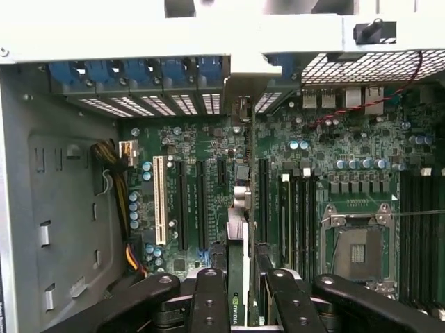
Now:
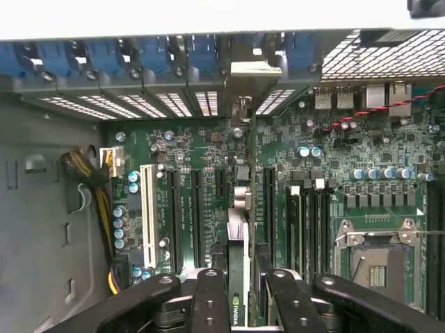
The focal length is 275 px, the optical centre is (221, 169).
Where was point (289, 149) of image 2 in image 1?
[281, 143]
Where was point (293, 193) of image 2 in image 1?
[283, 180]
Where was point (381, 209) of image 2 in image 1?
[360, 195]
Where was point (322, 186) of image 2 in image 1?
[309, 174]
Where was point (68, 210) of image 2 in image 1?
[95, 192]
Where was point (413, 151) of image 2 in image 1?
[388, 145]
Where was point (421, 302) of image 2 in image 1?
[395, 275]
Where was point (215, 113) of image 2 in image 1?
[217, 112]
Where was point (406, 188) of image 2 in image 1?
[382, 177]
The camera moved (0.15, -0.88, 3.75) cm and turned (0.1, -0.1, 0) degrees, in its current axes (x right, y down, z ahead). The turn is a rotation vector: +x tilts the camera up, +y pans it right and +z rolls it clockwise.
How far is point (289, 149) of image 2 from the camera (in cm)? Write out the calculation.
Match in image 1: (281, 143)
Lens distortion: small
Corrected for the turn = (281, 143) rotated by (-0.1, 0.1, 0) degrees = (281, 143)
Disparity in x = 281 - 289 = -8 px, too small to triangulate
Depth ~ 23.7 cm
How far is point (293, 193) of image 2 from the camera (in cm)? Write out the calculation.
Match in image 1: (283, 180)
Lens distortion: small
Corrected for the turn = (283, 180) rotated by (-0.1, 0.1, 0) degrees = (284, 180)
Disparity in y = 180 - 193 = -13 px
Pixels from centre = 180 - 169 = 11 px
Depth = (focal length * move down - pixels from centre * move ahead) / disparity = (275 * (-0.88) - 11 * 3.75) / (-13) = (-242 - 41.25) / (-13) = -283.25 / (-13) = 21.8 cm
